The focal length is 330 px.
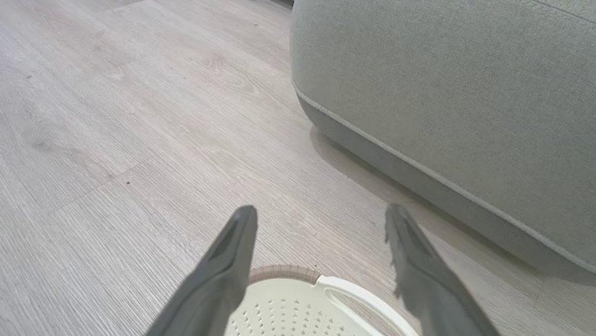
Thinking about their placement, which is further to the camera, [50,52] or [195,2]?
[195,2]

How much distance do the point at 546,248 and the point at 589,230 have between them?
6.0 centimetres

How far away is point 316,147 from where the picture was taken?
65.1 cm

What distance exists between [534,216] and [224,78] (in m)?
0.689

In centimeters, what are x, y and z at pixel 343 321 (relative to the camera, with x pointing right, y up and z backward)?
(4.4, -15.0, -30.9)

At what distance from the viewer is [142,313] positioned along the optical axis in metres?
0.429

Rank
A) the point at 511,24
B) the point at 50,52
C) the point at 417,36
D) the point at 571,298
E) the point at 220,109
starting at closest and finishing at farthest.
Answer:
the point at 511,24 < the point at 417,36 < the point at 571,298 < the point at 220,109 < the point at 50,52

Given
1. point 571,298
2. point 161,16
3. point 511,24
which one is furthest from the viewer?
point 161,16

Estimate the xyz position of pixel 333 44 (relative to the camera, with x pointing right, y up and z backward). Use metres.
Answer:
(0.049, 0.174, -0.457)

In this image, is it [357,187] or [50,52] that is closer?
[357,187]

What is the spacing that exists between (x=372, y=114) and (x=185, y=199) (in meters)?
0.332

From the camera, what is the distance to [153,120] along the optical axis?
2.247ft

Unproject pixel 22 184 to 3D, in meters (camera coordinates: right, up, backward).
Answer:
(-0.452, -0.028, -0.560)

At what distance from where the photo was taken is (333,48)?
1.511 feet

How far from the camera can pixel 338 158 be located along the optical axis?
63.2cm

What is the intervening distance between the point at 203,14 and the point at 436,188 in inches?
35.57

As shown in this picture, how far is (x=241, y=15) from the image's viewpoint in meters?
1.032

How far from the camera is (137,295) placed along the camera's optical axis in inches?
17.48

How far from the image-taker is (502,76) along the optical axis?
32.6cm

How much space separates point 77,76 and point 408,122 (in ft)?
2.460

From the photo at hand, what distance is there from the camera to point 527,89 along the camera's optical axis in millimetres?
315

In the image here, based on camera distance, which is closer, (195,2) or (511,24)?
(511,24)

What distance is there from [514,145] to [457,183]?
9.5cm
